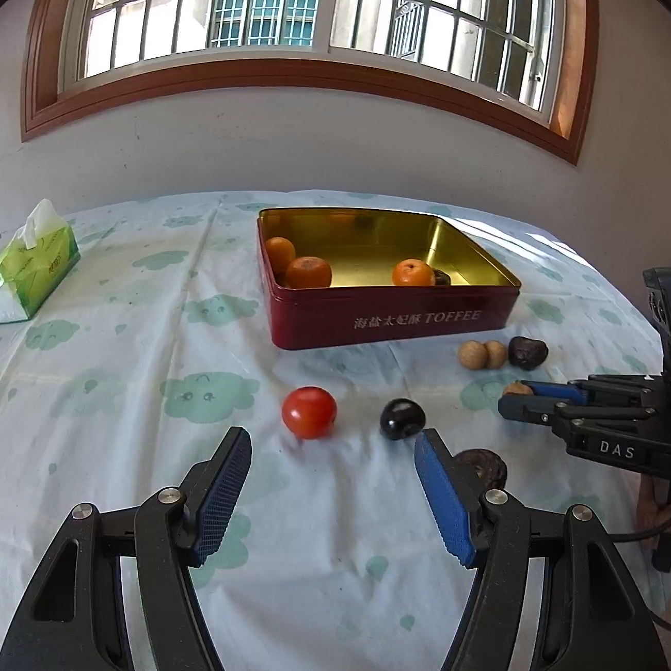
[INFO] the red tomato breadth: 0.030 m
[INFO] the red tomato camera distance: 0.170 m
[INFO] distance camera to the dark wrinkled fruit at (526, 352): 0.234 m
[INFO] the red tomato at (308, 409) → the dark wrinkled fruit at (526, 352) length: 0.192 m
